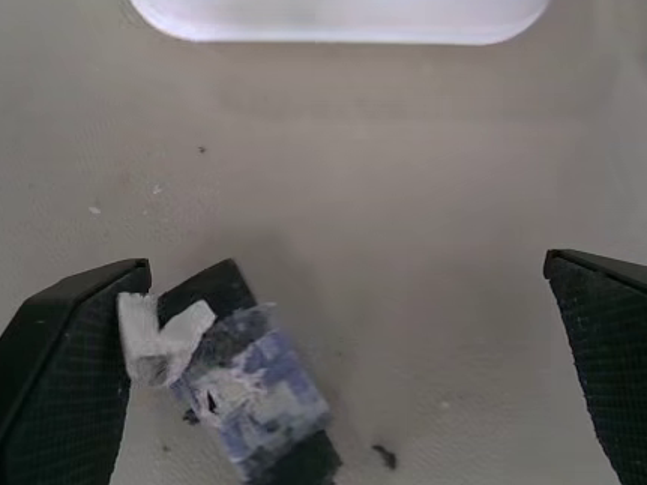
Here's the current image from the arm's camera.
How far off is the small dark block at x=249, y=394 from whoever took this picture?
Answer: 9.1cm.
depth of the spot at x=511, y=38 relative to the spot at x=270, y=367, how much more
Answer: 2.6cm.
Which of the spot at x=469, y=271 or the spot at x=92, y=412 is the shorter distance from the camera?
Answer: The spot at x=92, y=412.
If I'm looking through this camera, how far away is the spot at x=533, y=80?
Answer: 11.7cm.
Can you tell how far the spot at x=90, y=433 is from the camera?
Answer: 7.6cm.
